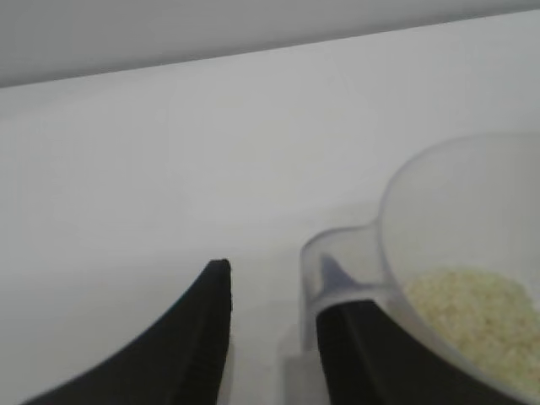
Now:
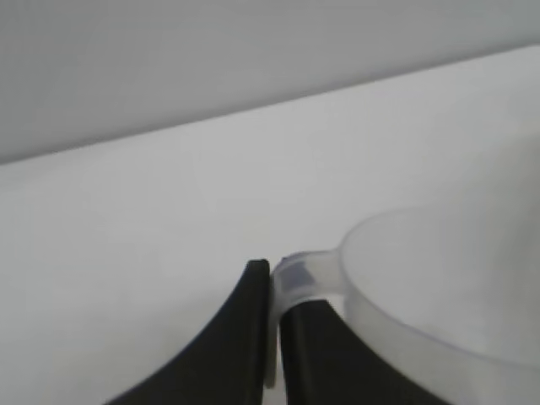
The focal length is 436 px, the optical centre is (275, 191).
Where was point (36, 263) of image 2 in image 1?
[99, 186]
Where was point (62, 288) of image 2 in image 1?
[121, 211]
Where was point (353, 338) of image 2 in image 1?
on the gripper
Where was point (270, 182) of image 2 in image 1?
[328, 134]
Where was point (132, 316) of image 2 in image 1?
[183, 242]
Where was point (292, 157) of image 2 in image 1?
[353, 112]
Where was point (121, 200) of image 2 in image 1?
[180, 137]
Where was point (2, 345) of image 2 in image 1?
[64, 253]
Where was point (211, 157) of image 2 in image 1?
[270, 105]
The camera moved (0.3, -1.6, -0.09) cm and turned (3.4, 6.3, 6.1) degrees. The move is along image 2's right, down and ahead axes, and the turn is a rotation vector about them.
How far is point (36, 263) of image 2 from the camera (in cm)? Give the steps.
Match in image 1: (99, 186)
Lens distortion: small
Without the rotation = (99, 186) rotated by (-3.4, -6.3, -6.1) degrees = (42, 235)
Shift in y = 235 - 263 = -28 px
Pixels from centre = 235 - 191 = 44 px
Depth = (focal length * move down - pixels from centre * move ahead) / shift = (436 * (-1.6) - 44 * (-0.09)) / (-28) = (-697.6 - (-3.96)) / (-28) = -693.64 / (-28) = 24.8 cm
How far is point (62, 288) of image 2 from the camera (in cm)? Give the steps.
Match in image 1: (121, 211)
Lens distortion: small
Without the rotation = (121, 211) rotated by (-3.4, -6.3, -6.1) degrees = (68, 258)
Shift in y = 258 - 288 = -30 px
Pixels from centre = 258 - 191 = 67 px
Depth = (focal length * move down - pixels from centre * move ahead) / shift = (436 * (-1.6) - 67 * (-0.09)) / (-30) = (-697.6 - (-6.03)) / (-30) = -691.57 / (-30) = 23.1 cm
